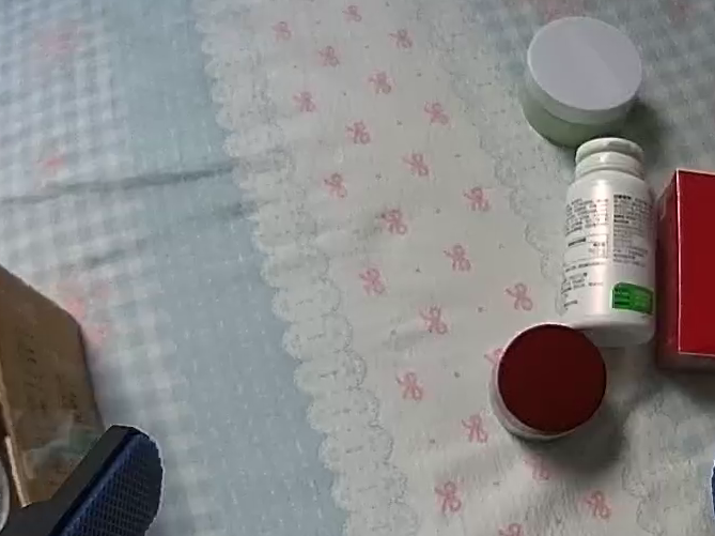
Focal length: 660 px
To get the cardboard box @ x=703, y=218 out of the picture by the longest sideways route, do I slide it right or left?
Left
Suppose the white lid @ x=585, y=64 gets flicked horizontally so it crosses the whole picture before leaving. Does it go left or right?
Left
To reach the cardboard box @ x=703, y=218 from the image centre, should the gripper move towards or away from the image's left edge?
Away from
